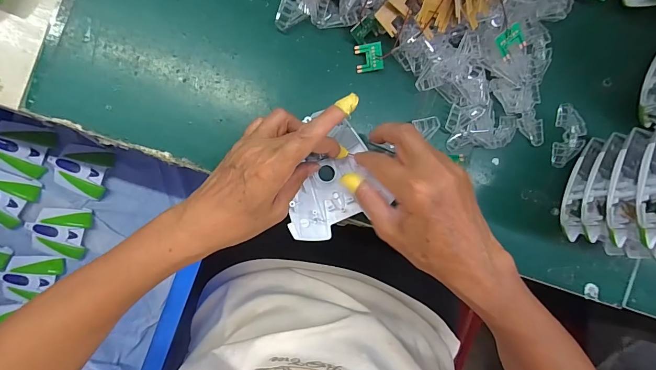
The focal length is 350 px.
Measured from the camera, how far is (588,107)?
14.68 inches

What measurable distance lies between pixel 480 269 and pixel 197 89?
28.3 cm

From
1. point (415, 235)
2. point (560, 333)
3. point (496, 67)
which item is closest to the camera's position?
point (415, 235)

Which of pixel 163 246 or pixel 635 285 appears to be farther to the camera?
pixel 635 285

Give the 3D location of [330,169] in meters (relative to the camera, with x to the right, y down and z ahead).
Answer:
(0.003, -0.015, 0.337)

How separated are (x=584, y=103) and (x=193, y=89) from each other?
402 millimetres

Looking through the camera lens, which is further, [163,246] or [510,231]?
[510,231]

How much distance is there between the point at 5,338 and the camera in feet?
0.831

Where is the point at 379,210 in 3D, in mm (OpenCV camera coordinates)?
(41, 21, 280)

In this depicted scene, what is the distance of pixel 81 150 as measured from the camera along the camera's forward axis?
634 mm

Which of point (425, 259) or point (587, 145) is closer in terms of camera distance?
point (425, 259)

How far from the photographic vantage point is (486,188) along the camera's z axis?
36.5 centimetres

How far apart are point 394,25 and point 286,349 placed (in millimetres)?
327

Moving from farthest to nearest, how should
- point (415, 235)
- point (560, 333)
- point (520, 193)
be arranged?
point (520, 193) → point (560, 333) → point (415, 235)

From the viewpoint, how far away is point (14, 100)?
0.981ft

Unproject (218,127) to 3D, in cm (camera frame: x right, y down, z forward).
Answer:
(-10.2, -5.4, 32.5)

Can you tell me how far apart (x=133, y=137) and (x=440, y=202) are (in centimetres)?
27.1

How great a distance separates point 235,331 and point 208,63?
287mm

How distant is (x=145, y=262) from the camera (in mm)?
263

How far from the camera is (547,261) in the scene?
1.226 ft

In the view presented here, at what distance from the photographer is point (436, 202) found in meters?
0.241

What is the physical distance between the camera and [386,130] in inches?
11.11

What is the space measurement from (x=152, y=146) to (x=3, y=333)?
17.5 cm
